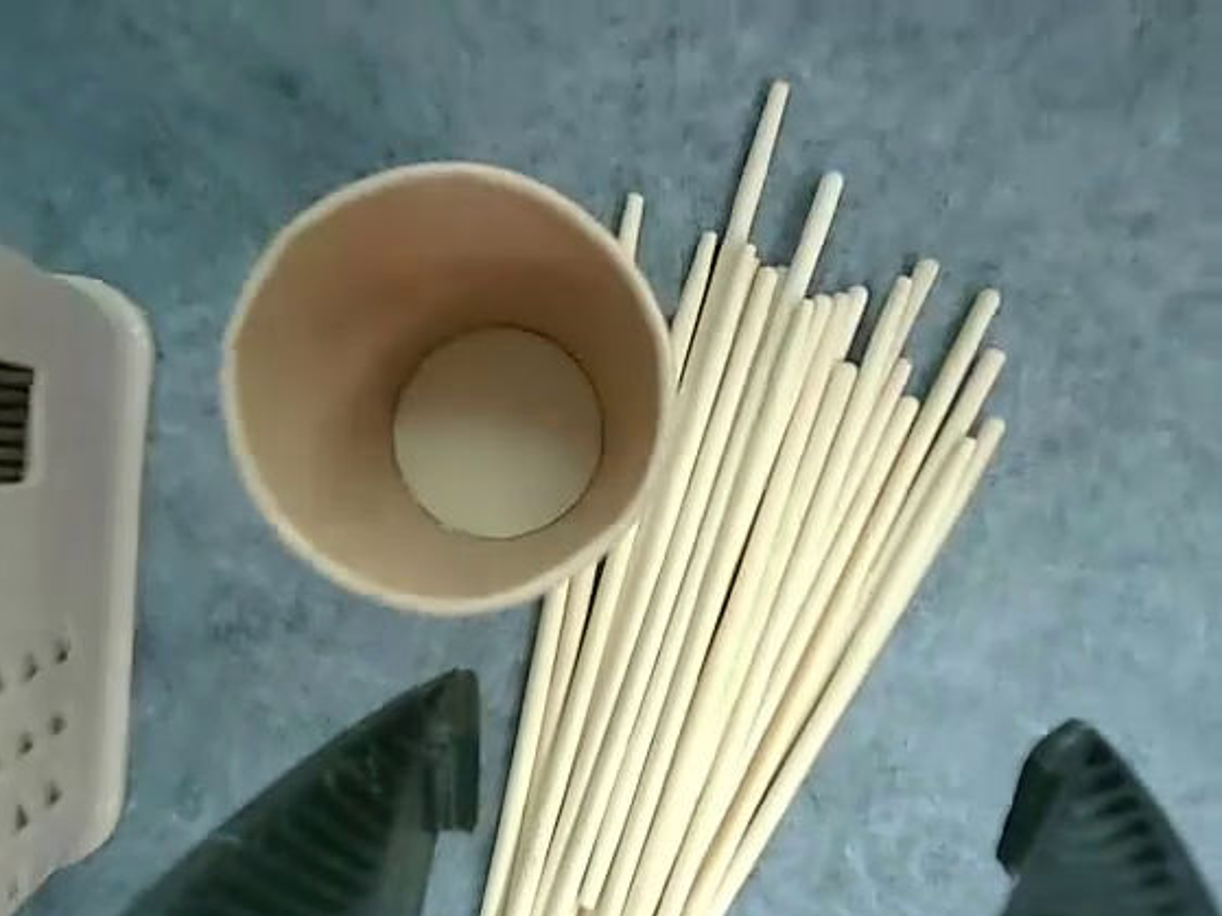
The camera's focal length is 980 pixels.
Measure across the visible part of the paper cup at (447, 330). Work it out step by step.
Real span ≈ 7.4 cm
Edge pixels: (447, 165), (447, 613)
Span in the image = 613 − 165 = 448 px
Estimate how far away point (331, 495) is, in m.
0.19
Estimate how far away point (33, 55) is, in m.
0.25
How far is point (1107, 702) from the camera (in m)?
0.26
